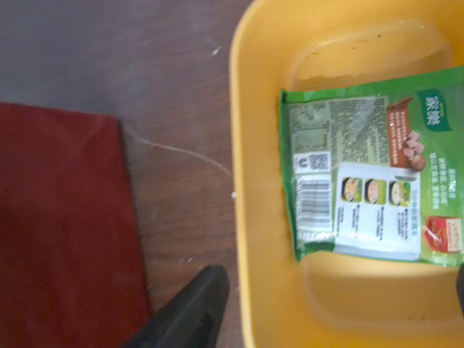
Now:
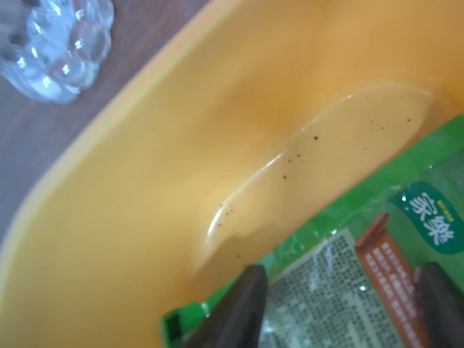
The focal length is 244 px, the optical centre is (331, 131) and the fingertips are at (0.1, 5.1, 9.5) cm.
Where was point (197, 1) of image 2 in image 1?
out of view
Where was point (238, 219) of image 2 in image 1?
[321, 59]
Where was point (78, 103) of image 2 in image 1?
out of view
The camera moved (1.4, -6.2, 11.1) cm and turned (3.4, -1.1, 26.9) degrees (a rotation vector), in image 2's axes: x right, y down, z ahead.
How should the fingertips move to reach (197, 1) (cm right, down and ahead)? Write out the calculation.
In image 1: out of view, so can't triangulate
Depth by eye ≈ 13.7 cm
Right of the camera ≈ -7.6 cm
Down from the camera ≈ -6.8 cm
From the fingertips = (right, down, depth) − fingertips = (-7.6, -6.8, 13.7) − (0.1, 5.1, 9.5) = (-7.7, -11.9, 4.2) cm
Between the fingers? no
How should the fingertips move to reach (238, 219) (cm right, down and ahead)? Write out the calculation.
In image 1: (321, 59)
Lens distortion: small, but non-square pixels can throw off triangulation
Depth by eye ≈ 12.0 cm
Right of the camera ≈ -4.6 cm
Down from the camera ≈ 4.0 cm
From the fingertips = (right, down, depth) − fingertips = (-4.6, 4.0, 12.0) − (0.1, 5.1, 9.5) = (-4.7, -1.1, 2.5) cm
Between the fingers? no
